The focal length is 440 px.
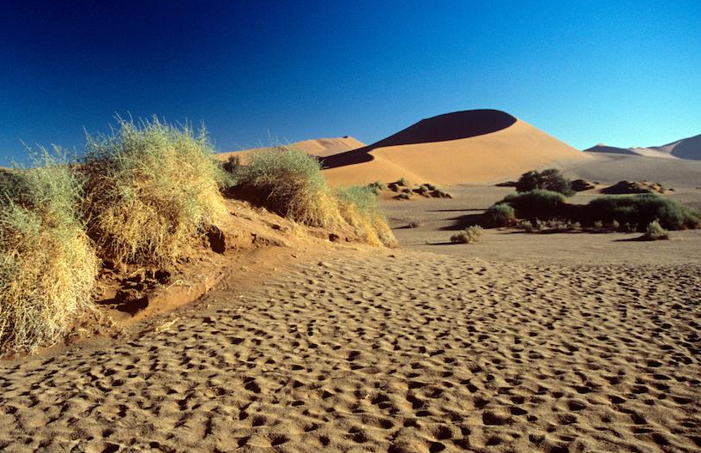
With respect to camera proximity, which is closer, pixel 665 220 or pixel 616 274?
pixel 616 274

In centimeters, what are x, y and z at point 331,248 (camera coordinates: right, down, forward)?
(-38, 43, 852)

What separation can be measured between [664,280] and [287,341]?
681cm

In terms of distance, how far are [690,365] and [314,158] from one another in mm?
8027

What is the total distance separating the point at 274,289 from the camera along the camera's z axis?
20.1ft

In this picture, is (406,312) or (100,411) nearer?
(100,411)

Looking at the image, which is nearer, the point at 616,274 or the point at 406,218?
the point at 616,274

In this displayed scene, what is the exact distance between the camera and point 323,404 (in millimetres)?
3328

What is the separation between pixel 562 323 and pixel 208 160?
5.91 metres

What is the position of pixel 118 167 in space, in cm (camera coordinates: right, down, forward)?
(-343, -87, 634)

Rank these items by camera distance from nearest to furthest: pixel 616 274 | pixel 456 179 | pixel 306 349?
pixel 306 349 < pixel 616 274 < pixel 456 179

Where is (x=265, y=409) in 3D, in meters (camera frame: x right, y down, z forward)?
(-0.64, 1.37, 3.23)

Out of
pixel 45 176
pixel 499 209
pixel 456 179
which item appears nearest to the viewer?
pixel 45 176

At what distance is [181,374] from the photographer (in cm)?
381

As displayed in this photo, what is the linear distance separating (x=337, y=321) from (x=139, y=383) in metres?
2.26

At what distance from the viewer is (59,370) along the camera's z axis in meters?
3.94

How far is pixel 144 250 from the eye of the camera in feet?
20.1

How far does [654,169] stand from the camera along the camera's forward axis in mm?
48211

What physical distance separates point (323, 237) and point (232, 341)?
15.2 feet

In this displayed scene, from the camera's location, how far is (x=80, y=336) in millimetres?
4691

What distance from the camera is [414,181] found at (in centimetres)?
4111

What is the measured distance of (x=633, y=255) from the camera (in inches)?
435

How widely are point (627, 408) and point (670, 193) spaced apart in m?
31.9
